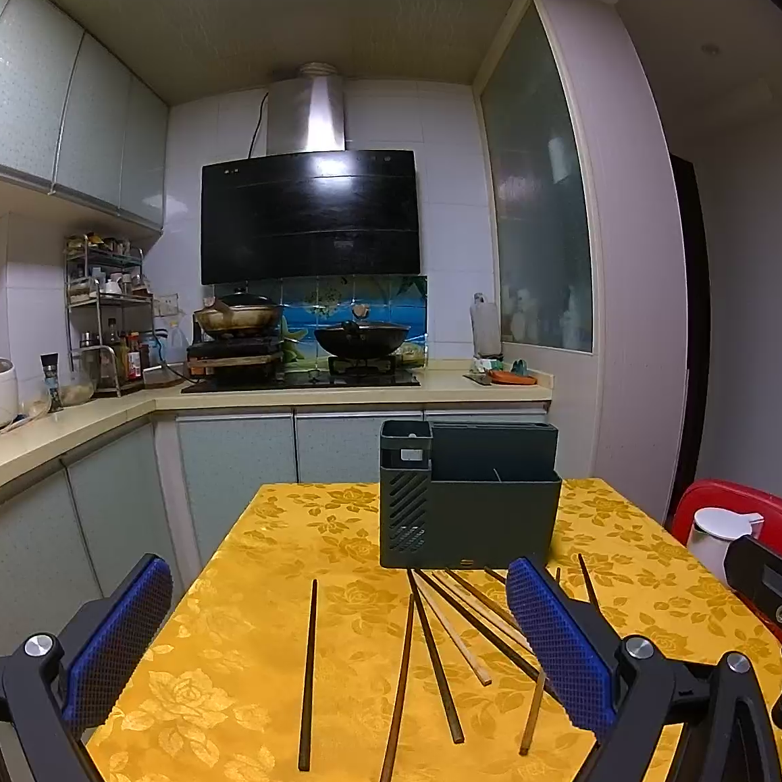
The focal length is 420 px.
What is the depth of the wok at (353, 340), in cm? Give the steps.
Physical size: about 27.9 cm
Edges: (316, 337), (401, 344)
Size in pixels = sqrt((401 - 316)^2 + (344 - 337)^2) = 85 px
Distance = focal length * physical size / size in pixels = 420 * 27.9 / 85 = 137.9 cm
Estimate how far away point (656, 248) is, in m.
0.721
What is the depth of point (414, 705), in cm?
27.7
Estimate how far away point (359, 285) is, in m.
1.585
